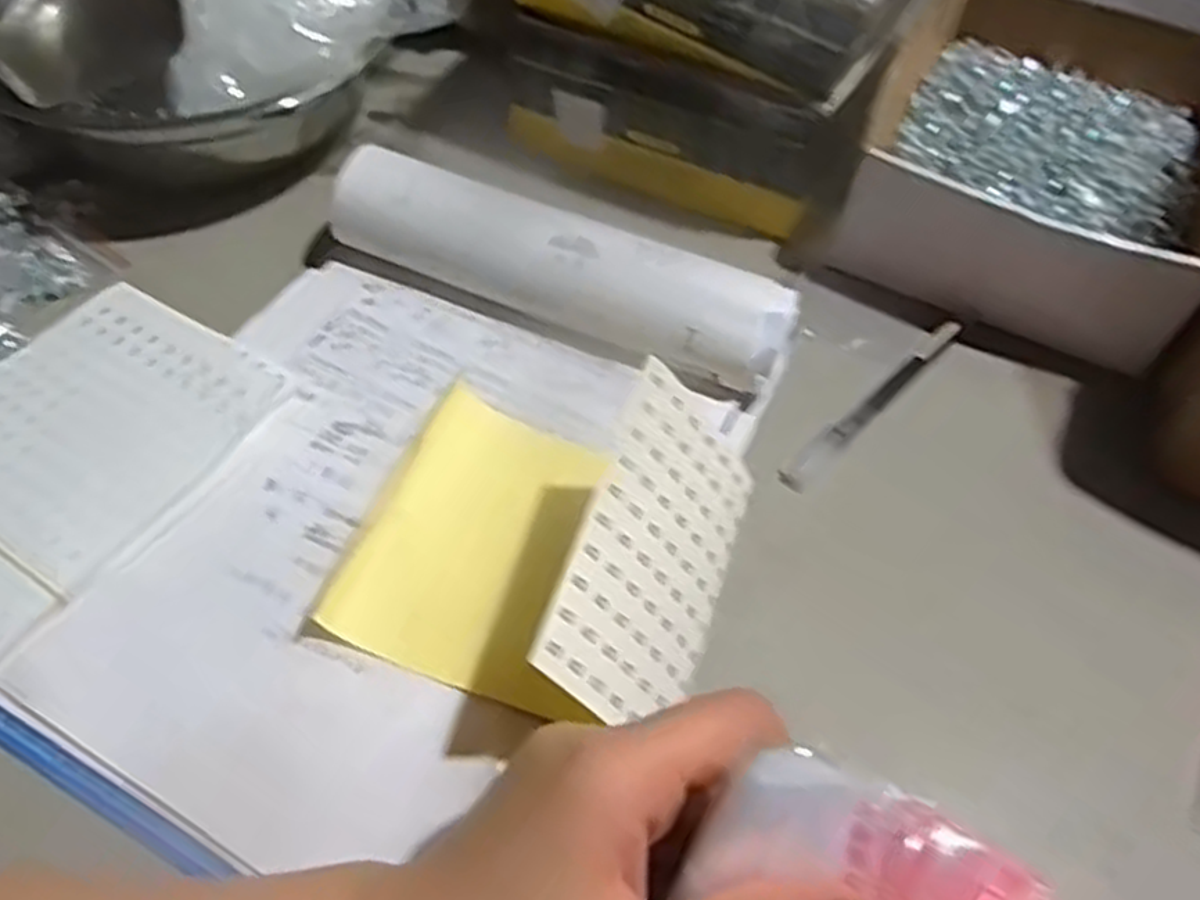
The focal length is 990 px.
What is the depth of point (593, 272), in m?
0.432
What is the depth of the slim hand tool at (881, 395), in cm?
44.4
